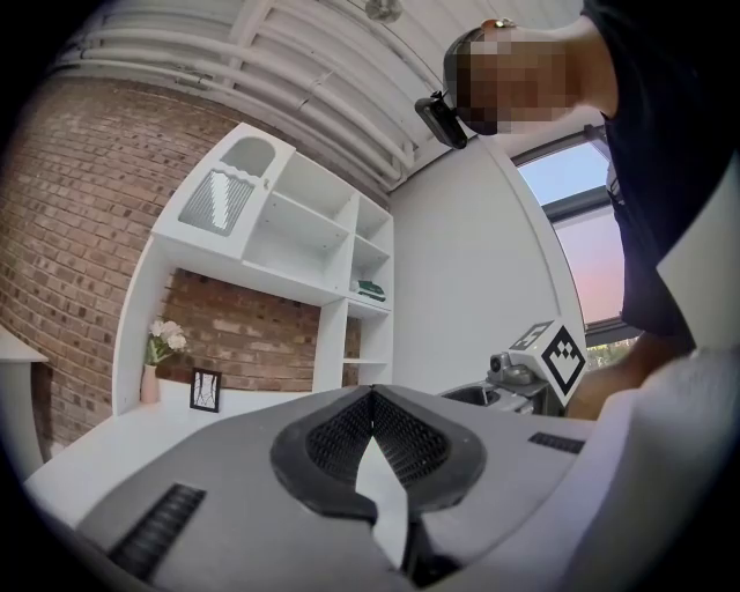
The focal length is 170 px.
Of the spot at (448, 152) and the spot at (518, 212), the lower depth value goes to the spot at (518, 212).
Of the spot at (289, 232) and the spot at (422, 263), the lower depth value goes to the spot at (289, 232).
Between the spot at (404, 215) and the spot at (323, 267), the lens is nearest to the spot at (323, 267).
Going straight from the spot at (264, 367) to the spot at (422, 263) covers 1.164 m.
